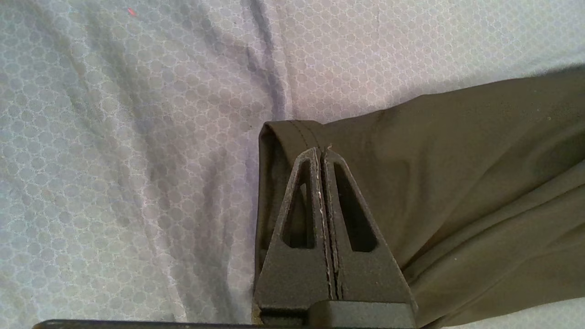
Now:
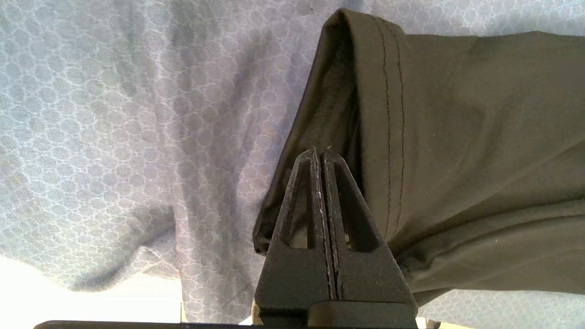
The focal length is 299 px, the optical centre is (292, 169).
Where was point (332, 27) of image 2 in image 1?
[264, 135]
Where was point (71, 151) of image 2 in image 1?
[80, 286]
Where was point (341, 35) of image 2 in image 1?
[276, 138]
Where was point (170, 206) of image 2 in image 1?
[172, 314]
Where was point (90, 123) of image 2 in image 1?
[94, 257]
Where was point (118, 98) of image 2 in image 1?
[115, 230]
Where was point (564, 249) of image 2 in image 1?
[539, 254]
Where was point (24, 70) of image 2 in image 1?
[40, 229]
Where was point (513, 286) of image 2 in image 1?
[516, 306]
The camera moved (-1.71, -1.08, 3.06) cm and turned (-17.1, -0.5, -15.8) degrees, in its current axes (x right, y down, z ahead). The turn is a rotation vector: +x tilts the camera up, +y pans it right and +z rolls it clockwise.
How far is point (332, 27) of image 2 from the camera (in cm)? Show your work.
In image 1: (264, 135)
Lens distortion: small
Corrected for the turn = (264, 135) rotated by (17.1, 0.5, 15.8) degrees = (289, 33)
Disparity in x = 289 - 332 = -43 px
Pixels from centre = 289 - 292 = -3 px
Depth = (focal length · move right - pixels from centre · move ahead) / disparity = (299 · (-1.71) - (-3) · 3.06) / (-43) = (-511.29 - (-9.18)) / (-43) = -502.11 / (-43) = 11.7 cm
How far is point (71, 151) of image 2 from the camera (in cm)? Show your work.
In image 1: (80, 286)
Lens distortion: small
Corrected for the turn = (80, 286) rotated by (17.1, 0.5, 15.8) degrees = (81, 135)
Disparity in y = 135 - 151 = -16 px
Pixels from centre = 135 - 169 = -34 px
Depth = (focal length · move down - pixels from centre · move ahead) / disparity = (299 · (-1.08) - (-34) · 3.06) / (-16) = (-322.92 - (-104.04)) / (-16) = -218.88 / (-16) = 13.7 cm
